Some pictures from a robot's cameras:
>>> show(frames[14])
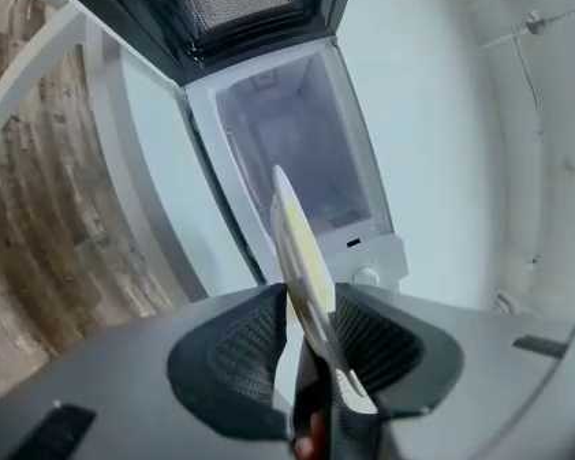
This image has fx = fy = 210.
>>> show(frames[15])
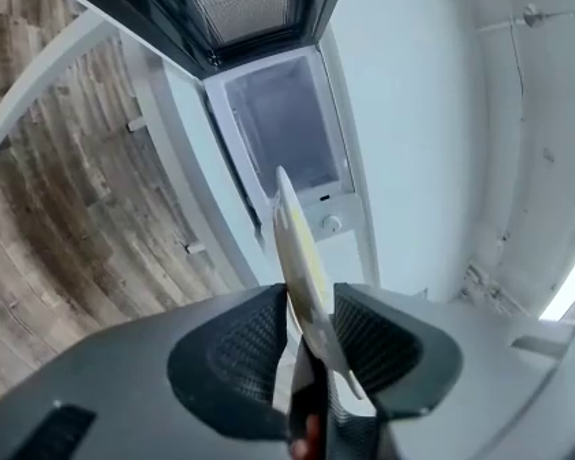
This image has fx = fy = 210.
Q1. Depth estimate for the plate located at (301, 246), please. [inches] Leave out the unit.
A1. 4.5

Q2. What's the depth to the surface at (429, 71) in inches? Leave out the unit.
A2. 47.0

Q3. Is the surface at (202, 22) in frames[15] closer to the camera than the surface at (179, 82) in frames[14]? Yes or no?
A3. yes

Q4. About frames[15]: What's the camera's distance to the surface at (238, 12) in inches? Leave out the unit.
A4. 6.4

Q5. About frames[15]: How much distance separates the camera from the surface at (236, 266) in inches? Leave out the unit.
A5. 15.1

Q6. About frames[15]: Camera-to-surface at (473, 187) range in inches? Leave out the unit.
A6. 73.6

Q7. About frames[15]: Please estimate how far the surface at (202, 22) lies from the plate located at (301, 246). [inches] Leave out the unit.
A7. 10.8

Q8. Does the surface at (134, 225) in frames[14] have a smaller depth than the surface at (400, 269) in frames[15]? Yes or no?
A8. yes

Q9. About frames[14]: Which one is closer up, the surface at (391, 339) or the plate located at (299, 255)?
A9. surface at (391, 339)

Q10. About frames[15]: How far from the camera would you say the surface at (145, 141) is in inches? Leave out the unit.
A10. 45.5

